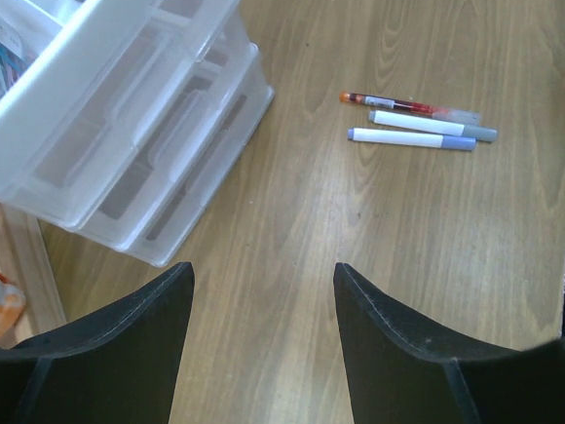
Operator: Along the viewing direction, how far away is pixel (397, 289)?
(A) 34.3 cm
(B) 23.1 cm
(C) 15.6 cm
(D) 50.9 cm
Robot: A
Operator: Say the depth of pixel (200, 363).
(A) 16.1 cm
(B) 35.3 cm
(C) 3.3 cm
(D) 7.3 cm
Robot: B
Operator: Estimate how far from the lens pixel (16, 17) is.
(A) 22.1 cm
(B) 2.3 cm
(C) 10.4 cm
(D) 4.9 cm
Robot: A
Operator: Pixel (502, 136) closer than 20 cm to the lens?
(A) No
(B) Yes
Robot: A
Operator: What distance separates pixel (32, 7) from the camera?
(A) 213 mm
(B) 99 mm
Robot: A
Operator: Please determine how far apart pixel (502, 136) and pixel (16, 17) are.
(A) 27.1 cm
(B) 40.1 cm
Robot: B
